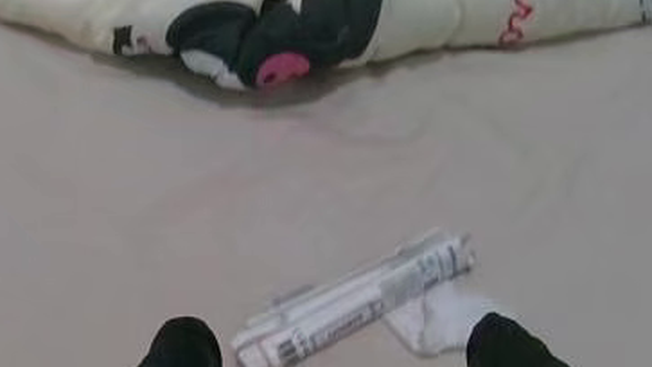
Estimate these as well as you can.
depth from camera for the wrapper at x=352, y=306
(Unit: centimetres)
39.1
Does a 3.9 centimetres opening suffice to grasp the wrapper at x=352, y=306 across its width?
Yes
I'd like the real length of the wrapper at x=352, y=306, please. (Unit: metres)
0.142
